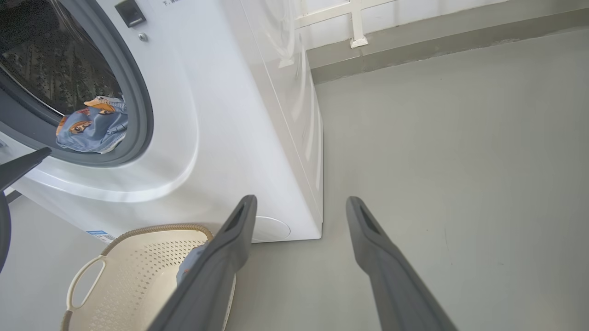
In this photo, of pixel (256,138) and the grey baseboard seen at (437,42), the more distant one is the grey baseboard seen at (437,42).
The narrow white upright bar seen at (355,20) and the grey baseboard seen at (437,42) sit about 316mm from each other.
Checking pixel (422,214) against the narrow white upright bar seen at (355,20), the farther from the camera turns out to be the narrow white upright bar seen at (355,20).
